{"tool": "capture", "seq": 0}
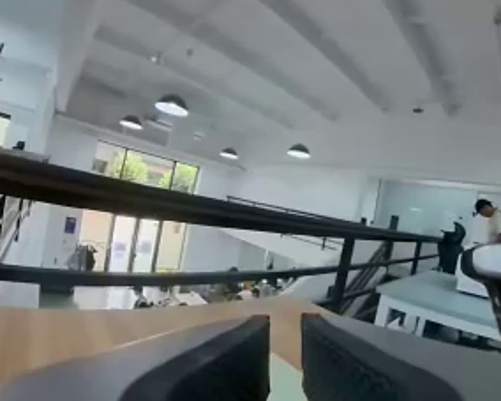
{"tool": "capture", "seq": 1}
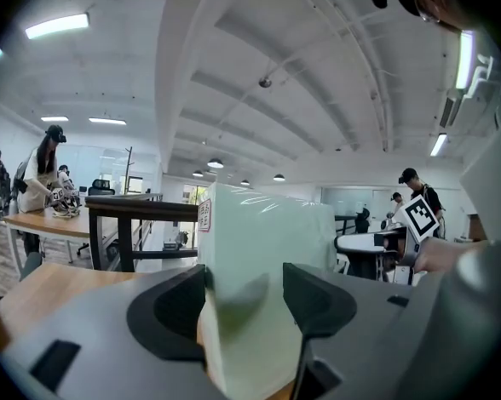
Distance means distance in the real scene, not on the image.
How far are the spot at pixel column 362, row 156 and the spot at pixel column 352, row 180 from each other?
111 cm

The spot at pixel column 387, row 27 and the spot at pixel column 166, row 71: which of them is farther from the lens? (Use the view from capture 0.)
the spot at pixel column 166, row 71

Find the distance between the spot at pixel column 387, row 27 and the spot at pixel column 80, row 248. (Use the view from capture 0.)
870 cm

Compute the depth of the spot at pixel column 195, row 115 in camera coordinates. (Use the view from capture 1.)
365 cm

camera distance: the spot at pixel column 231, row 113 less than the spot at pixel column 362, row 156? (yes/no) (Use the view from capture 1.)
yes

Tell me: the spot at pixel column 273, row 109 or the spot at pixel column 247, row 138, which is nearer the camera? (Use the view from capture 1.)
the spot at pixel column 273, row 109

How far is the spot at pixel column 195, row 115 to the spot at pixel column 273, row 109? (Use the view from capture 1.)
249 cm

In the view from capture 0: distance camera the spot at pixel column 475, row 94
369 cm

